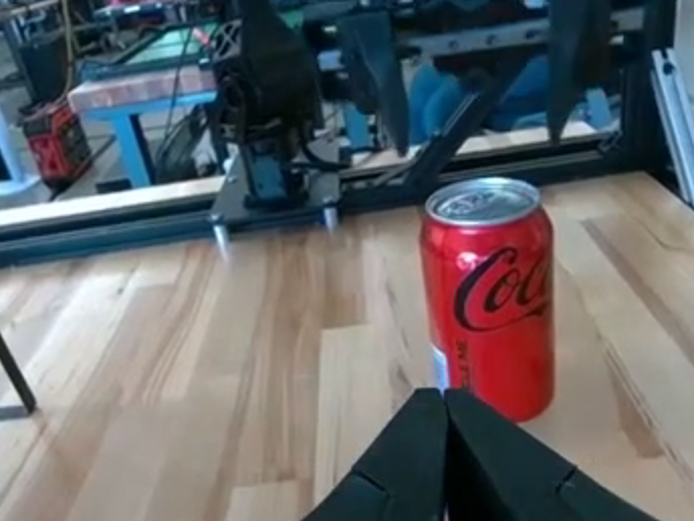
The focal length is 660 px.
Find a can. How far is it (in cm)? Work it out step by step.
Pixel: (489, 326)
Opposite edges: (426, 299), (553, 299)
Size in the image = 553 - 426 = 127 px
True size ≈ 6.3 cm
Depth = focal length · true size / size in the image = 660 · 6.3 / 127 = 32.7 cm
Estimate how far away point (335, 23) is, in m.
0.336
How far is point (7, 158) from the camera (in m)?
3.885
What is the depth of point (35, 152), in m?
3.716
